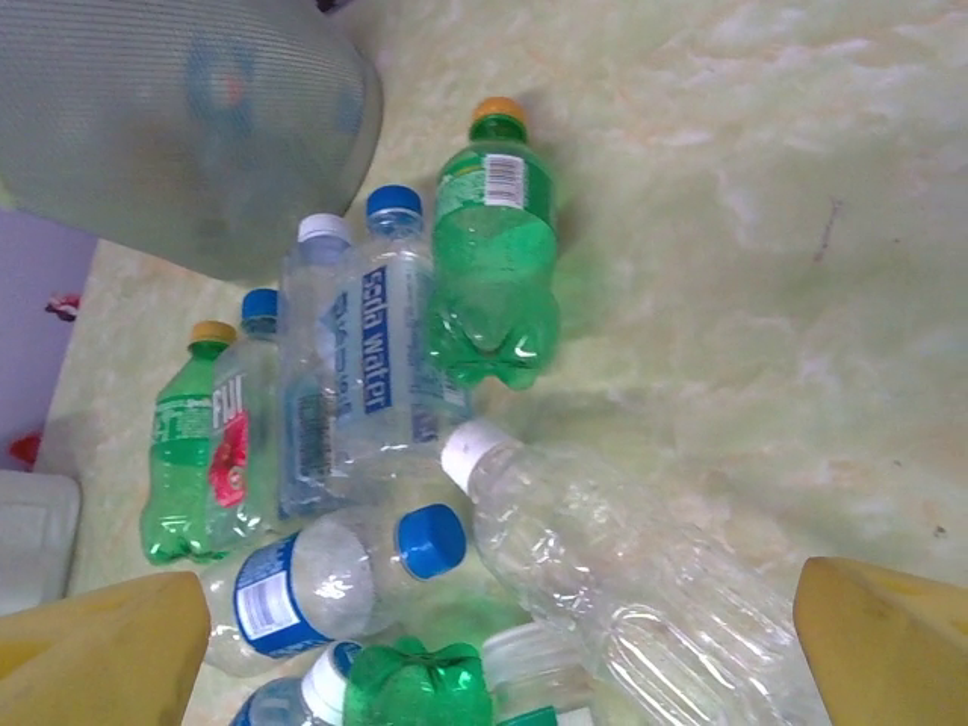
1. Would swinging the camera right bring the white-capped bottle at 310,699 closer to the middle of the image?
No.
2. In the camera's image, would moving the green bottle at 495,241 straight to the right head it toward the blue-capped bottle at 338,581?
No.
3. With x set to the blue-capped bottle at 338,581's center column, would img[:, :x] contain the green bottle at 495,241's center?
No.
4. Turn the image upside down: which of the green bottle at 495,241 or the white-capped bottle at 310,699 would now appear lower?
The green bottle.
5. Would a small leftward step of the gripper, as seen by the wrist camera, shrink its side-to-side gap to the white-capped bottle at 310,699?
Yes.
